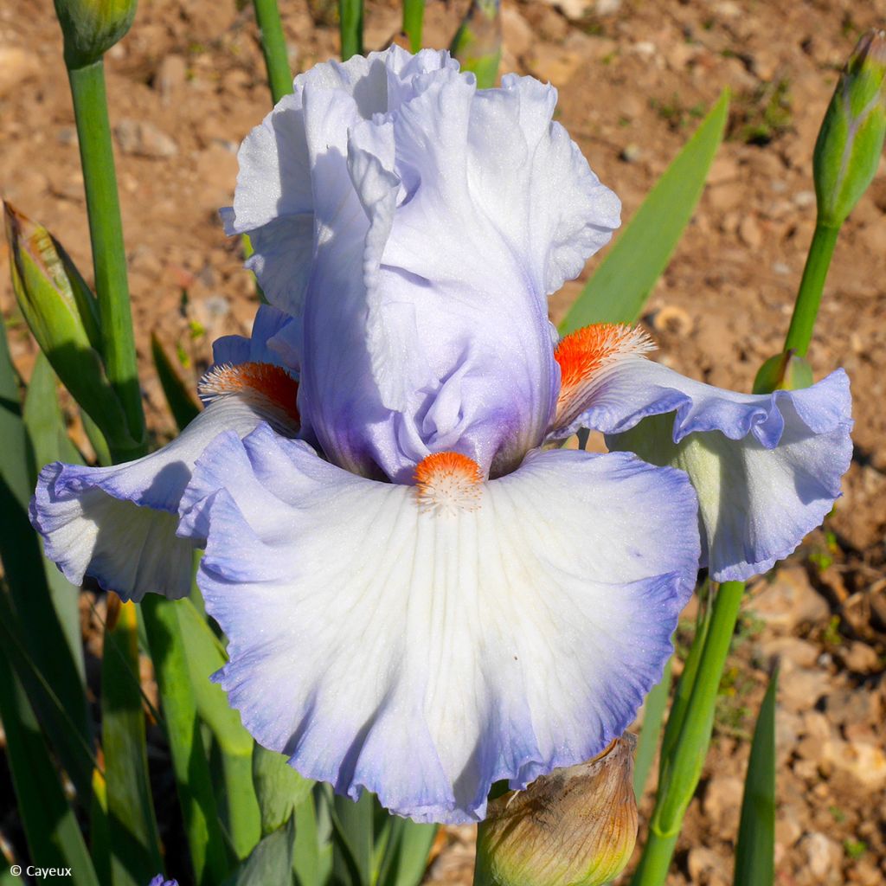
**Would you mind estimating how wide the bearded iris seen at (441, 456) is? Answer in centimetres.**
14.6cm.

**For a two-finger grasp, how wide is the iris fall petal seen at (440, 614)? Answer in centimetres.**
8.2cm.

